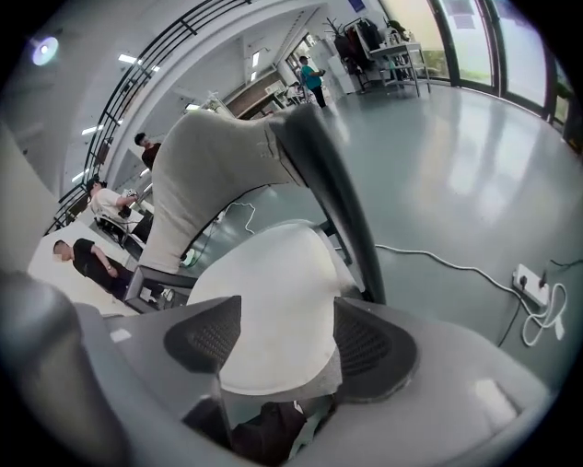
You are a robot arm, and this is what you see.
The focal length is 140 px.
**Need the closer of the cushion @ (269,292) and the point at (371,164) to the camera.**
cushion @ (269,292)

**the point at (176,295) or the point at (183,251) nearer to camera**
point at (183,251)

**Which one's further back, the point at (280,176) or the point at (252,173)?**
point at (252,173)

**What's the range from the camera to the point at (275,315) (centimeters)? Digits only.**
20.1

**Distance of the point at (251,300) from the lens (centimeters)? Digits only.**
23.8

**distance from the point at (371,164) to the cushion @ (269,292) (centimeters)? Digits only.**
108.8

